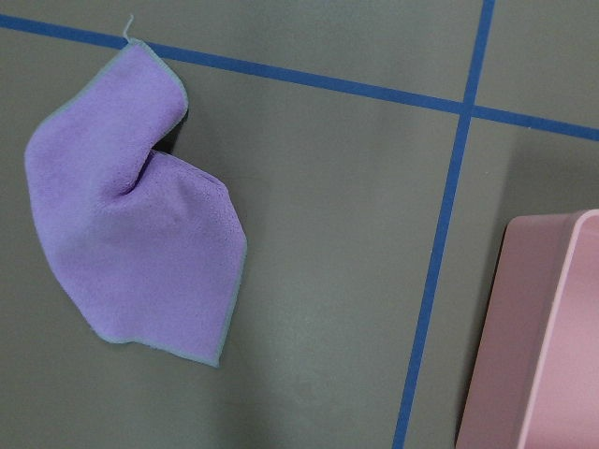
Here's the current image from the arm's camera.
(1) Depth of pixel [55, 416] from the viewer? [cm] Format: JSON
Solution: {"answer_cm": 37.7}
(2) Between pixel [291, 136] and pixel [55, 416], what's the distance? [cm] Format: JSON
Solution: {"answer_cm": 31.9}
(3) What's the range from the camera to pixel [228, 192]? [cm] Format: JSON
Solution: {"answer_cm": 36.9}
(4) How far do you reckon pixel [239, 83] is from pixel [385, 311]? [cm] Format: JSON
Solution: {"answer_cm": 23.2}
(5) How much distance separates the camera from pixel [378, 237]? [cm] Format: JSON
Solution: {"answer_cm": 37.4}
